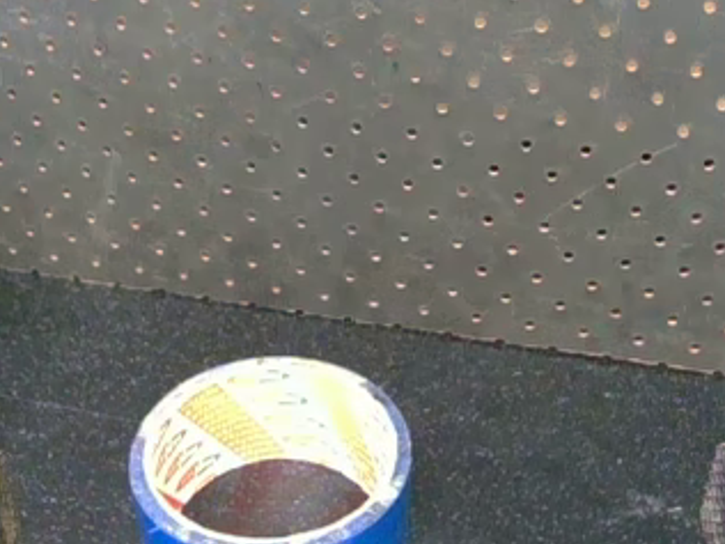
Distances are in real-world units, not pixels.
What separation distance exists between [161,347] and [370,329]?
0.104 meters

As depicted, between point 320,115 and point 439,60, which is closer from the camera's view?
point 439,60

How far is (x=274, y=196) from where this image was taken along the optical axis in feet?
1.212

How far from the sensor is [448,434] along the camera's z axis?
12.82 inches

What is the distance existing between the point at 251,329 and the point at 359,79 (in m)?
0.138

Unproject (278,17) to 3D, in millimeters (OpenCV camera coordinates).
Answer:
(-37, -113, 328)

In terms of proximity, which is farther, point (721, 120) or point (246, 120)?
point (246, 120)

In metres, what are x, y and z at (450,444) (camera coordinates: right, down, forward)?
(0.037, 0.072, 0.322)

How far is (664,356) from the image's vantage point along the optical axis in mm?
360

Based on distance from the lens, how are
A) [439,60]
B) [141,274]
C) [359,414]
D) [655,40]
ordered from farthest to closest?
[141,274] > [439,60] > [655,40] > [359,414]

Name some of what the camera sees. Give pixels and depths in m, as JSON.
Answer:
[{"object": "blue tape roll", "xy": [274, 494], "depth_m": 0.297}, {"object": "pegboard", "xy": [666, 109], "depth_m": 0.309}]

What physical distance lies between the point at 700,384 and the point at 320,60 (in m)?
0.231

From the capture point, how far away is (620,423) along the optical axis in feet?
1.088

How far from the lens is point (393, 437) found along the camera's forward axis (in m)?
0.255

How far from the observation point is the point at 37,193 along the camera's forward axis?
0.400m

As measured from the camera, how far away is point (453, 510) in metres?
0.292

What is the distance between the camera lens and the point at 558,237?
0.345 m
